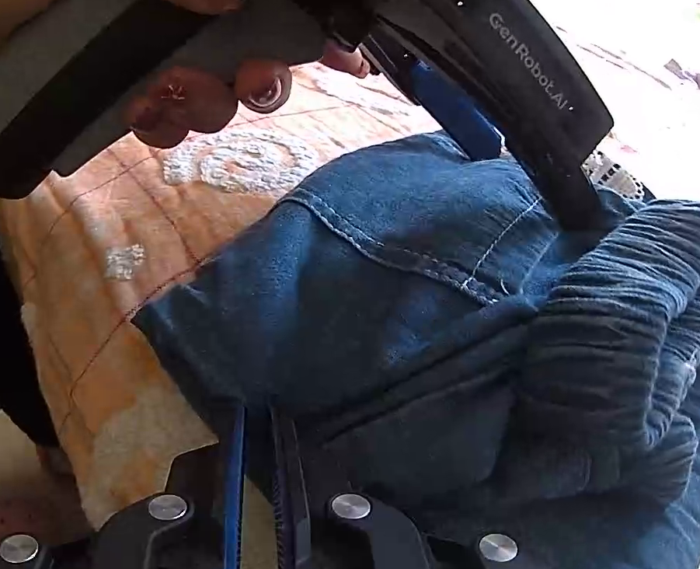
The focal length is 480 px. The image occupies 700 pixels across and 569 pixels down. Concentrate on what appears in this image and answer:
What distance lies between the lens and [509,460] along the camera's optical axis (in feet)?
0.36

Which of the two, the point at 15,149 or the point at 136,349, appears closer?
the point at 15,149

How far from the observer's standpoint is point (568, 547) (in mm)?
101

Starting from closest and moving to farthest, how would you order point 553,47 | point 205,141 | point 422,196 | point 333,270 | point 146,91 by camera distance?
1. point 553,47
2. point 146,91
3. point 333,270
4. point 422,196
5. point 205,141

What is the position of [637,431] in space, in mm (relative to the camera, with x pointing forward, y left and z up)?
(92, -68, -32)

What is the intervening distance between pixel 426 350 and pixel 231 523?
6.3 cm

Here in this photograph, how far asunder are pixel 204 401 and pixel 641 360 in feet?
0.39

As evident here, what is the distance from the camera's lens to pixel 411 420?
11.1 cm

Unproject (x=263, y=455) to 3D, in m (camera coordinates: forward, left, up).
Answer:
(0.121, 0.022, -0.046)

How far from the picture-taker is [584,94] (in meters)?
0.10

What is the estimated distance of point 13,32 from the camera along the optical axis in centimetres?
9.0

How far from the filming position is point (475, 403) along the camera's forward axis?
0.361 feet

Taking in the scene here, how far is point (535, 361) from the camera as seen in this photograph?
0.11 m

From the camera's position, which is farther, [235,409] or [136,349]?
[136,349]

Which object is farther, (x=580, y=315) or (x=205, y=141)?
(x=205, y=141)

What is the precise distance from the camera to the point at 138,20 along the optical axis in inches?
3.84

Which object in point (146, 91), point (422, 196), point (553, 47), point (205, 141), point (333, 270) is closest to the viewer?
point (553, 47)

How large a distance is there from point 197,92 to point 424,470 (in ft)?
0.38

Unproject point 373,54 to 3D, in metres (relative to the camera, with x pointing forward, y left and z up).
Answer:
(0.175, -0.012, 0.091)

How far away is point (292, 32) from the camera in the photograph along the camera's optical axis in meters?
0.12

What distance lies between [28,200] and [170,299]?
0.513ft

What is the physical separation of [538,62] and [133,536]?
4.89 inches

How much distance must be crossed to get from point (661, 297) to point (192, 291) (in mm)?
136
